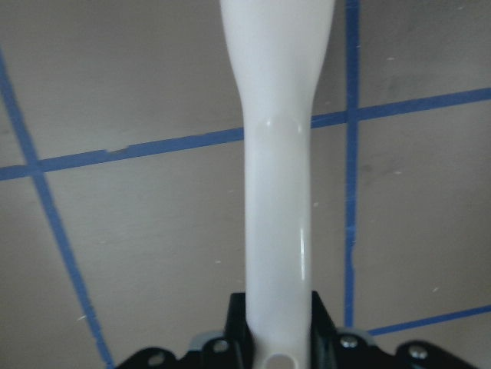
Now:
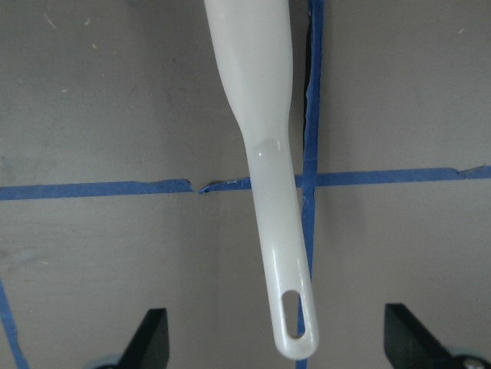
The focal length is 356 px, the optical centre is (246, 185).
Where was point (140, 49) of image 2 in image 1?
out of view
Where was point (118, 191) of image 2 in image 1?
[473, 98]
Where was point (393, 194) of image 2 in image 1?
out of view
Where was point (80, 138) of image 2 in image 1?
[457, 52]
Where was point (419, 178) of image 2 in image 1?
out of view
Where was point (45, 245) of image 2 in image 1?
[401, 156]
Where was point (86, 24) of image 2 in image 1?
out of view
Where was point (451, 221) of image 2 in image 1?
out of view
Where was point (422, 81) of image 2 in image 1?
out of view
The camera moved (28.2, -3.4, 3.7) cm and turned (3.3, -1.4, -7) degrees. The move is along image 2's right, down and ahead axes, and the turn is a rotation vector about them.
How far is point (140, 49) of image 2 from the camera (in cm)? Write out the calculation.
Match in image 1: out of view, so can't triangulate
Estimated depth ≈ 21.2 cm
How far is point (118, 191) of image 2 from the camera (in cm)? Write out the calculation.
Match in image 1: (473, 98)
Lens distortion: small
With the camera's turn undone = (473, 98) rotated by (-3.3, 1.4, 7) degrees = (491, 147)
Parallax in x = 491 - 118 = 373 px
Pixels from centre = 491 - 246 = 245 px
Depth = (focal length * move right - pixels from centre * move ahead) / parallax = (356 * 28.2 - 245 * 3.7) / 373 = (10039.2 - 906.5) / 373 = 9132.7 / 373 = 24.5 cm
